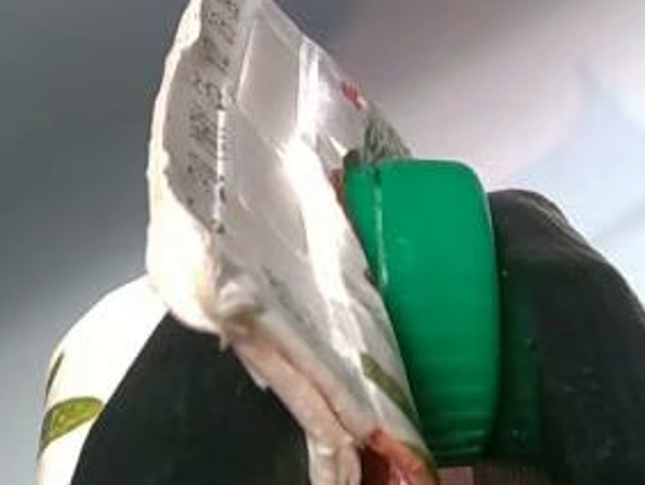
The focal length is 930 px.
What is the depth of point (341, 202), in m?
0.08
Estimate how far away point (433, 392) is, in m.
0.07
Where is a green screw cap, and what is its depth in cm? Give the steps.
Position in the image: (417, 211)
Opposite edges: (402, 161), (491, 425)
Size in pixels = sqrt((491 - 402)**2 + (425 - 161)**2) = 279 px
Actual size ~ 2.4 cm
Depth = focal length * actual size / size in pixels = 930 * 2.4 / 279 = 8.0 cm
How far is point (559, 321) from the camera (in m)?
0.07
